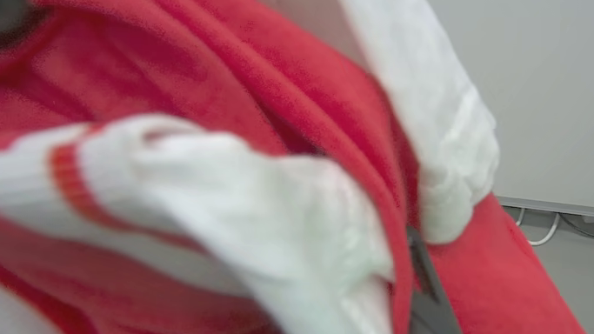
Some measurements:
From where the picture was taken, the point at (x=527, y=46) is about 54.7 cm away.
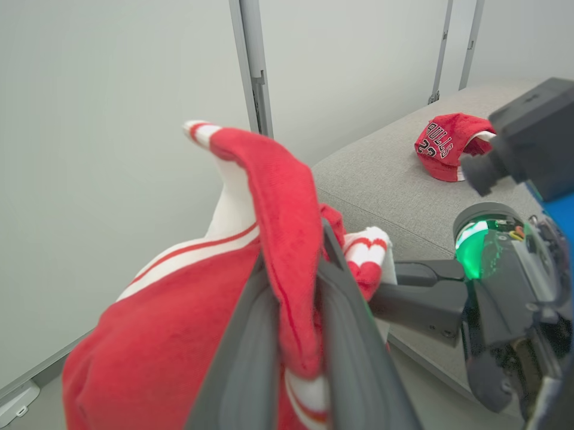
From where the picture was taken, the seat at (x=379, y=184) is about 51.5 cm away.
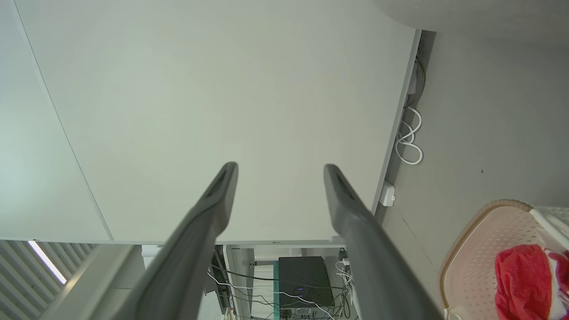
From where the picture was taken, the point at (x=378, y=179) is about 87.4 cm away.
